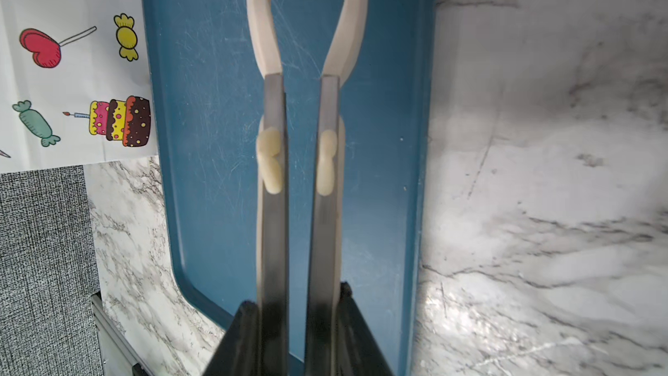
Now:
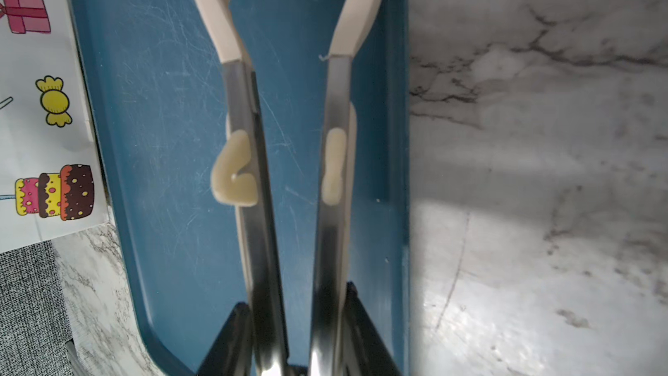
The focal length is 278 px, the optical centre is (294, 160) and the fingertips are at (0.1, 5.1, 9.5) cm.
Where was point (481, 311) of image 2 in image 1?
[510, 171]
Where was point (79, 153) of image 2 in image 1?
[141, 88]
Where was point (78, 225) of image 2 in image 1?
[135, 153]
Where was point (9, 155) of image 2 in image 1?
[88, 78]
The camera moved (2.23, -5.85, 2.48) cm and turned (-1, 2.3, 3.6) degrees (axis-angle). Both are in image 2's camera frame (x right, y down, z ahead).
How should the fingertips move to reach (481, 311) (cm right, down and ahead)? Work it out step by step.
Same point in image 1: (510, 171)
Lens distortion: small
Corrected for the turn = (510, 171) rotated by (1, -2.3, -3.6) degrees = (493, 153)
Disparity in y = 153 - 311 = -158 px
Pixels from centre = 153 - 160 = -7 px
Depth = (focal length * move down - pixels from centre * move ahead) / disparity = (278 * (-5.85) - (-7) * 2.48) / (-158) = (-1626.3 - (-17.36)) / (-158) = -1608.94 / (-158) = 10.2 cm
Right of the camera ~ 6.9 cm
Down from the camera ~ 5.2 cm
From the fingertips = (right, down, depth) - fingertips = (6.9, 5.2, 10.2) - (0.1, 5.1, 9.5) = (6.8, 0.1, 0.7) cm
If I closed now, would that point be between the fingertips? no
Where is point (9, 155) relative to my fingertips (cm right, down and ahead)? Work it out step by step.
Same point in image 1: (88, 78)
Lens distortion: small, but non-square pixels can throw off triangulation
Estimated depth ~ 21.6 cm
Right of the camera = (x - centre x) * depth / focal length = (9 - 294) * 21.6 / 278 = -22.1 cm
Down from the camera = (y - centre y) * depth / focal length = (155 - 160) * 21.6 / 278 = -0.4 cm
From the fingertips = (right, down, depth) - fingertips = (-22.1, -0.4, 21.6) - (0.1, 5.1, 9.5) = (-22.2, -5.5, 12.1) cm
If I closed now, would that point be between the fingertips? no
